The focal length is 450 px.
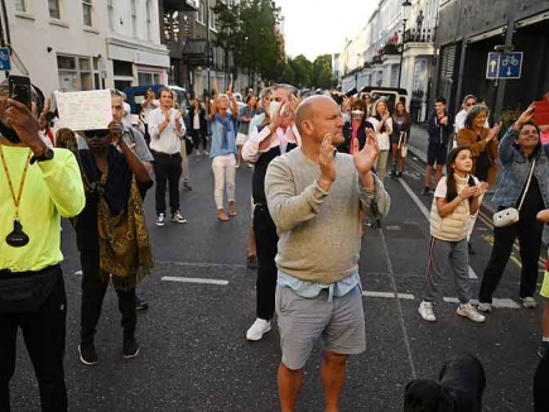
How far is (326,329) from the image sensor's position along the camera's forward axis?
2.50m

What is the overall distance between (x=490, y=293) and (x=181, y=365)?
2928 millimetres

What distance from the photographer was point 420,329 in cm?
398

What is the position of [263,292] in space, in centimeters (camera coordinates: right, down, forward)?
(-10, 74, 388)

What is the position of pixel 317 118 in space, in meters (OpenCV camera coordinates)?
(0.21, -0.43, 2.21)

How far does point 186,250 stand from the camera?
5912 mm

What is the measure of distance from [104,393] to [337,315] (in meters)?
1.77

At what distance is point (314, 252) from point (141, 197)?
189 centimetres

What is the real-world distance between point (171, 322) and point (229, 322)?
1.69 ft

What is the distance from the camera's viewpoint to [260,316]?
3.90 m

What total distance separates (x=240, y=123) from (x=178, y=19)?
25.5 meters

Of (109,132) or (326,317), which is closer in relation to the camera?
(326,317)

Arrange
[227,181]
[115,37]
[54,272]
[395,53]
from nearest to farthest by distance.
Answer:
[54,272], [227,181], [115,37], [395,53]

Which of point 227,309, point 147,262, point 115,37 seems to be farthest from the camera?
point 115,37

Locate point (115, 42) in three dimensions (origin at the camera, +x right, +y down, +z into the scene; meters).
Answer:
(-7.03, -7.22, 20.06)

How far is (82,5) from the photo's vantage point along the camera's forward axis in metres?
17.6

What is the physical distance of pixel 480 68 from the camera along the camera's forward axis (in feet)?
65.4

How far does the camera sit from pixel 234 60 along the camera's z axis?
39.7 meters

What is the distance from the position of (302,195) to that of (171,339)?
2.27 m

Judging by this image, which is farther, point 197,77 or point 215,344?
point 197,77

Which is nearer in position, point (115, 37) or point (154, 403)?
point (154, 403)

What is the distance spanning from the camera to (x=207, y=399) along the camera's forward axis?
9.88 ft

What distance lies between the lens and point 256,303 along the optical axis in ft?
13.8
